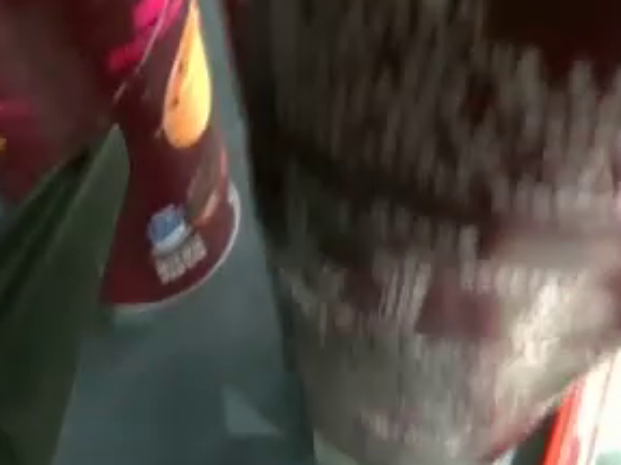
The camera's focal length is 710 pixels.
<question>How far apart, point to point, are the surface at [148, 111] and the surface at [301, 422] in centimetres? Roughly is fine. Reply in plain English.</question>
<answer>From the surface at [148, 111] to the surface at [301, 422] it is 11cm.</answer>
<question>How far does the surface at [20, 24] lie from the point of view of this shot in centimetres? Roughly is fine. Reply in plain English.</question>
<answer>The image puts the surface at [20, 24] at a depth of 13cm.</answer>
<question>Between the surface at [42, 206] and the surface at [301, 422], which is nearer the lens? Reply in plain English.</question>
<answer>Of the two, the surface at [301, 422] and the surface at [42, 206], the one nearest the camera is the surface at [42, 206].</answer>
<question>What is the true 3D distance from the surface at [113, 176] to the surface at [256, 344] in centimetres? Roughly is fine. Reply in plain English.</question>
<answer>Going straight from the surface at [113, 176] to the surface at [256, 344] covers 12cm.</answer>
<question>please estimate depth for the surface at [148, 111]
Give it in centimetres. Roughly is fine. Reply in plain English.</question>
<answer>The surface at [148, 111] appears at a camera distance of 17cm.</answer>
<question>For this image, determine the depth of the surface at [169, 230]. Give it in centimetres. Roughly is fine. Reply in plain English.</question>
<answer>The surface at [169, 230] is at a depth of 21cm.</answer>
